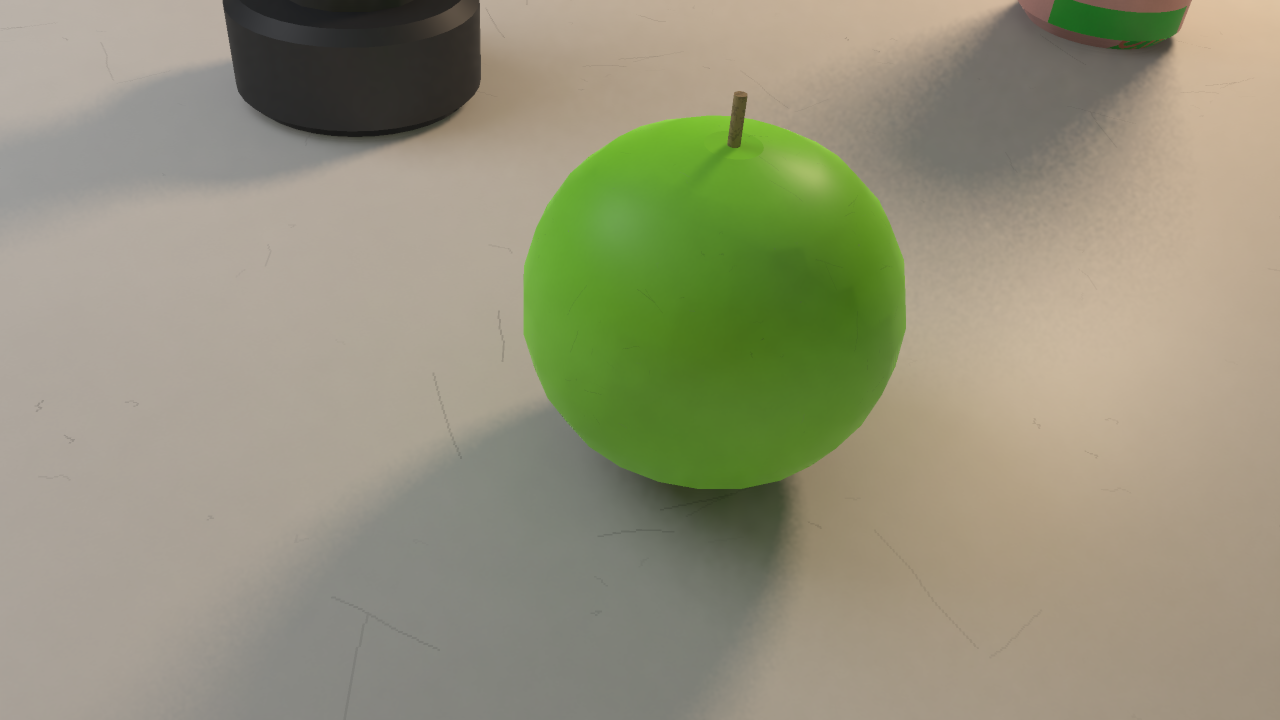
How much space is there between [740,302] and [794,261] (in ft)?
0.041

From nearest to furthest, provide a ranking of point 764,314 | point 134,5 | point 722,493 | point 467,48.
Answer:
point 764,314
point 722,493
point 467,48
point 134,5

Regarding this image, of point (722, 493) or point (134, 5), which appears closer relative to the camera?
point (722, 493)

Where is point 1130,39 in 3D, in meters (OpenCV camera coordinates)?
(0.195, -0.127, 0.441)

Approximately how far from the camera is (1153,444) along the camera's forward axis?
26.0 centimetres

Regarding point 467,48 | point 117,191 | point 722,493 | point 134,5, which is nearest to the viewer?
point 722,493

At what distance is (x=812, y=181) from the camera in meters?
0.203

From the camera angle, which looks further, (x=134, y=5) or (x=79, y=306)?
(x=134, y=5)

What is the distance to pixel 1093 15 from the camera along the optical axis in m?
0.438

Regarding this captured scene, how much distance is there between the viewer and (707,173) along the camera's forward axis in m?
0.200

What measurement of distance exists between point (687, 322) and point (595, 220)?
2.7cm

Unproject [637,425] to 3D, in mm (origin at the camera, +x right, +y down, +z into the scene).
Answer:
(0, 12, 203)

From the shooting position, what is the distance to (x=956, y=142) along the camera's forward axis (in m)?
0.375

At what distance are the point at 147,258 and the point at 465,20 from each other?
12.3 centimetres

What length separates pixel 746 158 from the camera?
0.203 meters

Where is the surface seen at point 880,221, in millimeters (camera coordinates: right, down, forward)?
(46, -26, 211)

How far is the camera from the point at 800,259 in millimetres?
194

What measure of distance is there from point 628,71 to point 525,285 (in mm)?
203

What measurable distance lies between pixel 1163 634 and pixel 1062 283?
0.401ft

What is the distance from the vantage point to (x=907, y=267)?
31.2 cm

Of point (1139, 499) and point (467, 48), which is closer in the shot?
point (1139, 499)

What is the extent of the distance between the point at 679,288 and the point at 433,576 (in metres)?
0.075

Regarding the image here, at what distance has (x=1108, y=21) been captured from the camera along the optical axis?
0.438 meters
